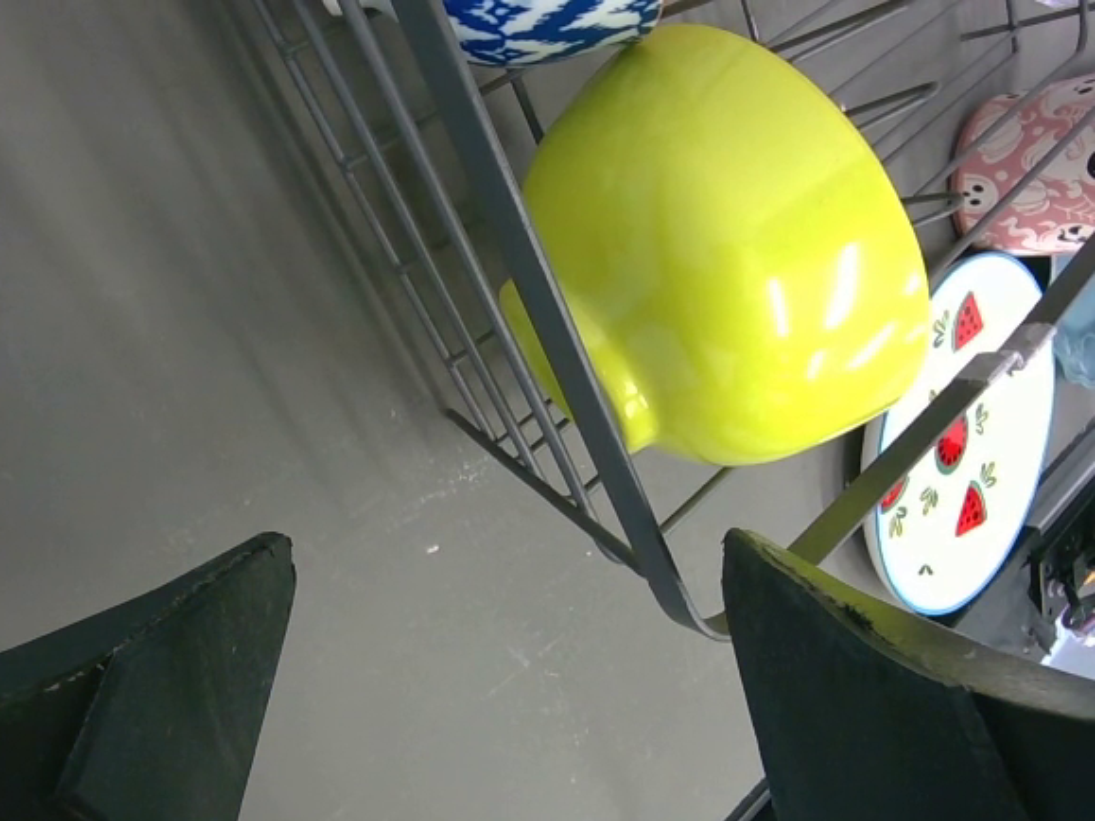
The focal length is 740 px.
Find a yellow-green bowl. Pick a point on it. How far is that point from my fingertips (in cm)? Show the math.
Where the fingertips would meet: pixel (504, 550), depth ≈ 14.9 cm
Yellow-green bowl: pixel (736, 267), depth ≈ 13.7 cm
Forward = object depth − fingertip depth = 13.7 − 14.9 = -1.2 cm
Right of the fingertips ≈ 4.3 cm
Down from the fingertips ≈ -5.4 cm
Straight-line distance = √(forward² + right² + down²) = √((-1.2)² + 4.3² + (-5.4)²) = 7.0 cm
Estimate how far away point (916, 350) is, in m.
0.153
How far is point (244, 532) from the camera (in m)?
0.215
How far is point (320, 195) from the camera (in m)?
0.212
